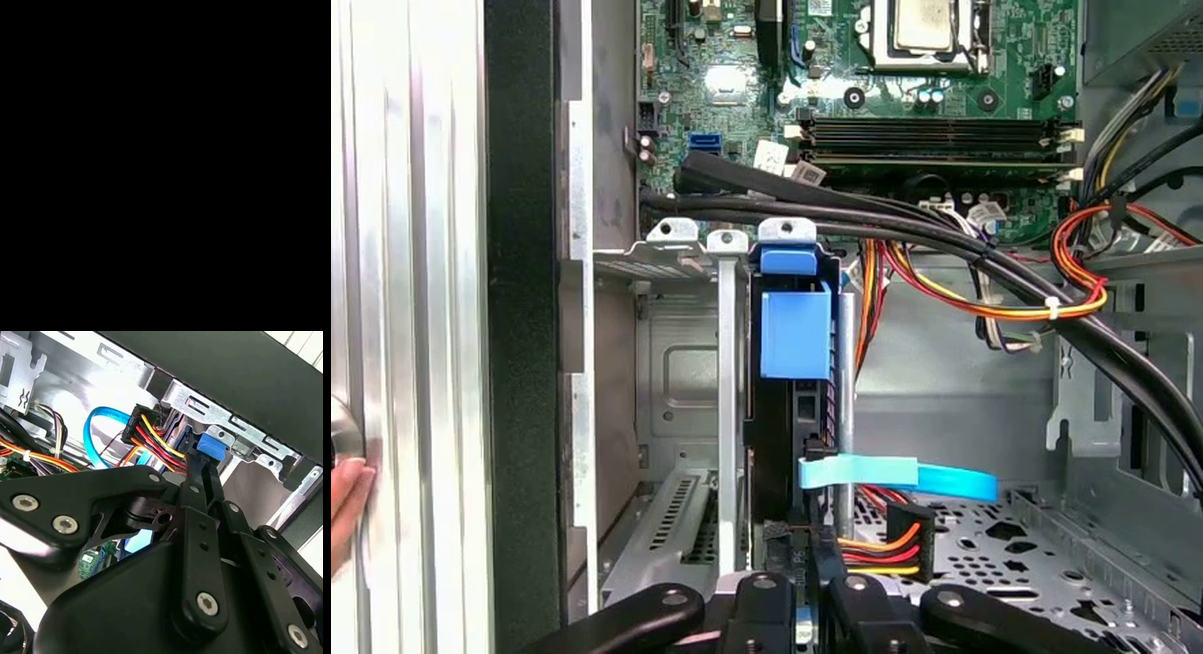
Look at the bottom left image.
Relative to the camera, the disk at [211, 447] is deeper than pixel [175, 553] by 2.6 in.
Relative to the camera, pixel [20, 475] is deeper than pixel [188, 499] by 7.7 in.
Relative to the camera, pixel [57, 410] is deeper than pixel [197, 367] by 7.2 in.
Relative to the camera, pixel [69, 362] is deeper than pixel [322, 445] by 5.7 in.
The 3D distance between the disk at [211, 447] and pixel [322, 445] comes to 2.3 in.
The estimated distance from pixel [175, 553] to pixel [57, 410] is 10.8 in.
The real-world distance between pixel [69, 362] and pixel [188, 499] is approximately 9.3 in.
